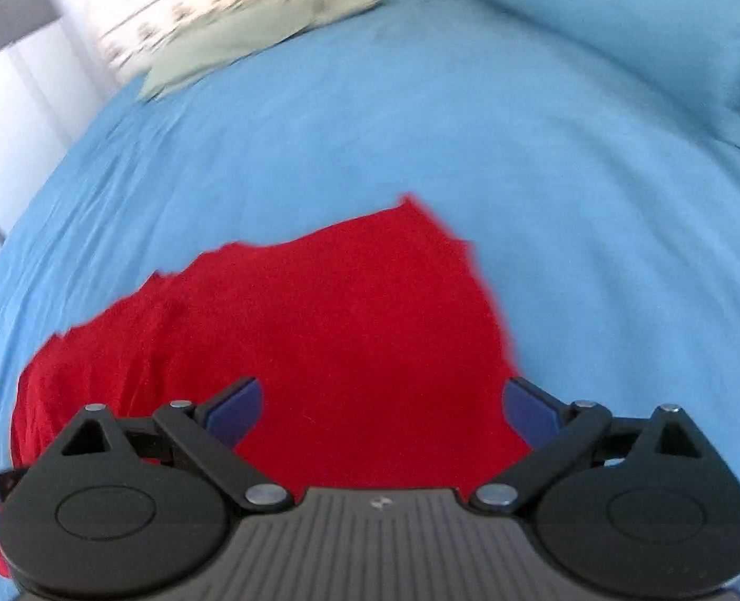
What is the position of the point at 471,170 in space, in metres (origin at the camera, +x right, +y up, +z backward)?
(0.083, 0.106, -0.300)

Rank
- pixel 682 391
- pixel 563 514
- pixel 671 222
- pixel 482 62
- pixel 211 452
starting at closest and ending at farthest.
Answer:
1. pixel 563 514
2. pixel 211 452
3. pixel 682 391
4. pixel 671 222
5. pixel 482 62

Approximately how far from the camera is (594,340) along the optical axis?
190 millimetres

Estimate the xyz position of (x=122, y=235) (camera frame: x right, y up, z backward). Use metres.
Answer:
(-0.289, 0.075, -0.385)

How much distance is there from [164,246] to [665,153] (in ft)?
1.587

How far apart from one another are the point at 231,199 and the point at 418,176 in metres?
0.185

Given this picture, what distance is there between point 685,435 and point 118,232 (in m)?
0.512

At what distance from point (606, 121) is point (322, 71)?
0.427 meters

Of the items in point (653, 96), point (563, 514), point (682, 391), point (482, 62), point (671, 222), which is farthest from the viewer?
point (482, 62)

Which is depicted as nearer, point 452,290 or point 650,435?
point 650,435

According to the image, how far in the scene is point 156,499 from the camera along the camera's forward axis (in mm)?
51

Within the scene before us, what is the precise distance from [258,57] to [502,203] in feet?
2.364

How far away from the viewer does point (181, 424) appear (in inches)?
3.10

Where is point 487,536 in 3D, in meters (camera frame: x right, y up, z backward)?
(0.017, -0.034, -0.047)

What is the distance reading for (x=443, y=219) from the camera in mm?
274

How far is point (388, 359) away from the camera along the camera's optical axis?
207 millimetres

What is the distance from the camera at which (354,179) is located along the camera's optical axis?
0.330m

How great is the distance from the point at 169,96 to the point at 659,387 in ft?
3.253

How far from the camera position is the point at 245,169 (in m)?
0.393

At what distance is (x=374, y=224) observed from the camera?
0.273 m

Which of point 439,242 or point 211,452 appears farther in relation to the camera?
point 439,242

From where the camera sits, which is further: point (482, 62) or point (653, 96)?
point (482, 62)

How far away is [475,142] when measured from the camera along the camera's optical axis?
0.325 metres
